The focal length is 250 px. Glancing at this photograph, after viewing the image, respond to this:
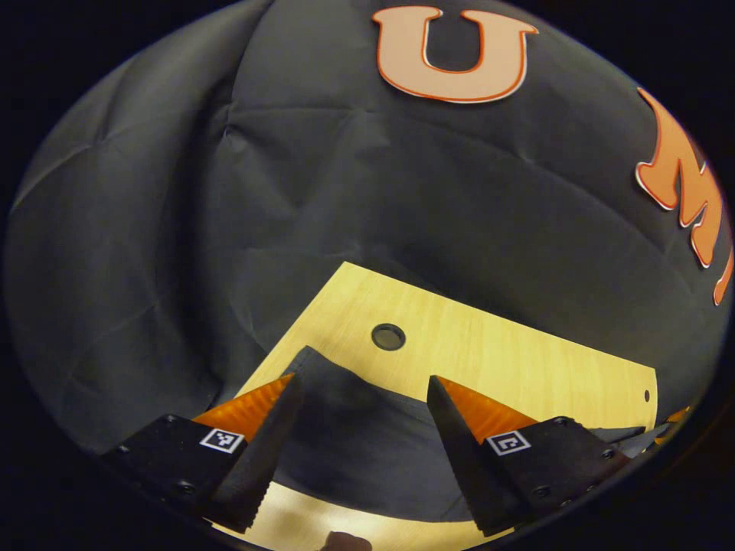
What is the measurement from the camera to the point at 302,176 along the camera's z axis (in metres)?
0.469

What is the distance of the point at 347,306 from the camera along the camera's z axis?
42.2 cm

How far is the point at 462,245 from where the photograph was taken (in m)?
0.423

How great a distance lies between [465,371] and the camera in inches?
13.66

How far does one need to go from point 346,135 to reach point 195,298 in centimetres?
57.4

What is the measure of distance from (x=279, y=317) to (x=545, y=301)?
70.5 cm

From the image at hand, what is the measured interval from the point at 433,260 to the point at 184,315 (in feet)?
2.097

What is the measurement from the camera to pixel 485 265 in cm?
42.5

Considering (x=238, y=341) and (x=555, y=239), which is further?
(x=238, y=341)

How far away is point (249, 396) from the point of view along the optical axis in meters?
0.108

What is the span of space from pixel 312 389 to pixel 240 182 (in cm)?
51.9

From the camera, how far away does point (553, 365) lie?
37.0 centimetres

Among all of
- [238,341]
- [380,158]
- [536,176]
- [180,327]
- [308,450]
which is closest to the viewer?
[308,450]

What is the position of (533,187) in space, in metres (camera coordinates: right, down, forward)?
(0.260, -0.159, 0.297)

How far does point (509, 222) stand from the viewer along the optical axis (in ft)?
1.158

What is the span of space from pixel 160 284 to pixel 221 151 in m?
0.373

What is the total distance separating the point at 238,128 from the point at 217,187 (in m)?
0.166

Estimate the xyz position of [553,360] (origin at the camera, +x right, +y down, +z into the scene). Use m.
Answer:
(0.399, 0.202, 0.381)

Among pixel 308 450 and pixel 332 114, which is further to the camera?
pixel 332 114

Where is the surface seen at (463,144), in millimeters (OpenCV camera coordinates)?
(149, -233, 310)

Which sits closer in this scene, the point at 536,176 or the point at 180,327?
the point at 536,176

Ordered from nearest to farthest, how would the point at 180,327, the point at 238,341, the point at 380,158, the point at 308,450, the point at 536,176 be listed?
the point at 308,450 < the point at 536,176 < the point at 380,158 < the point at 180,327 < the point at 238,341

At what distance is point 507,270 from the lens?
0.408 metres
